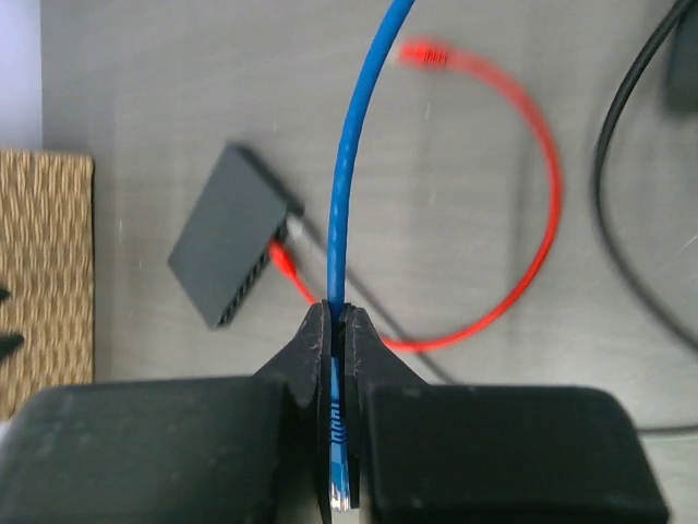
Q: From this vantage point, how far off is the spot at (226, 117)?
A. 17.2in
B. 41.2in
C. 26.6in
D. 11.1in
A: A
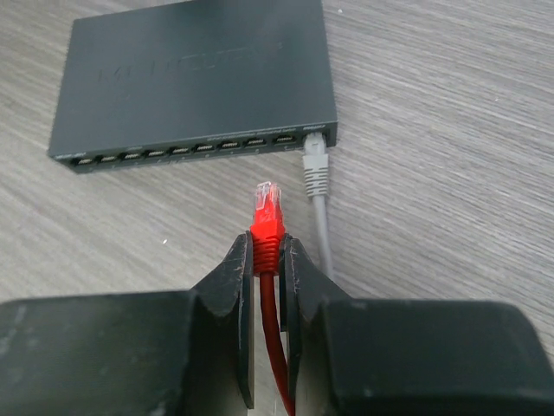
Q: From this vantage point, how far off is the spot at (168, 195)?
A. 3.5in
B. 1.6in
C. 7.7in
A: C
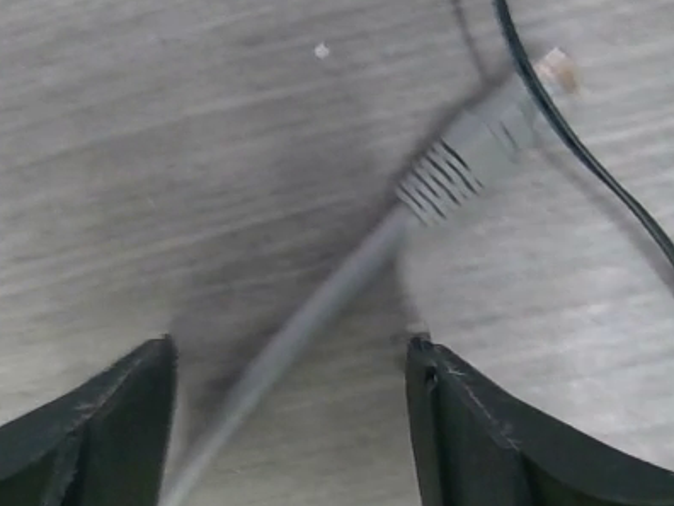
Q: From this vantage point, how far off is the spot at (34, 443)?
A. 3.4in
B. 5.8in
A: A
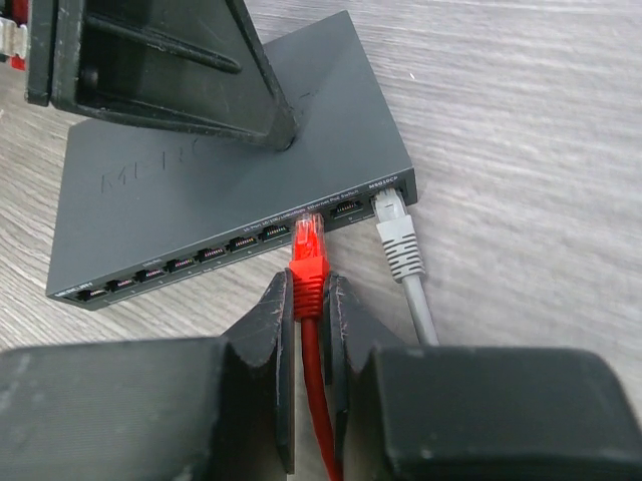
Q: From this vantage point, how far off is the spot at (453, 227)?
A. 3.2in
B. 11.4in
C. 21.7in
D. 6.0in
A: D
